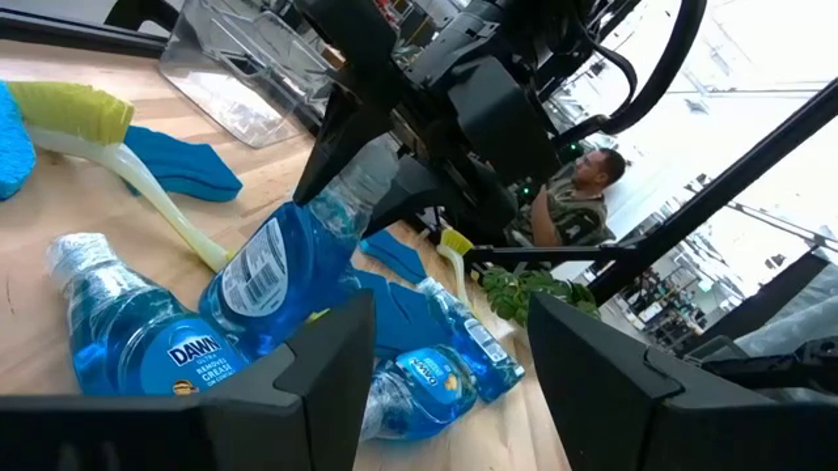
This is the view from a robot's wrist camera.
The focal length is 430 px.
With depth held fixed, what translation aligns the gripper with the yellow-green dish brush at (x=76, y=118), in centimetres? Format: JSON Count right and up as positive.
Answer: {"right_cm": -24.6, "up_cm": 3.6}
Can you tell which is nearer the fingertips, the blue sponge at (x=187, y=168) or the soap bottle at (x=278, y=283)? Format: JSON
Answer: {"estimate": "soap bottle"}
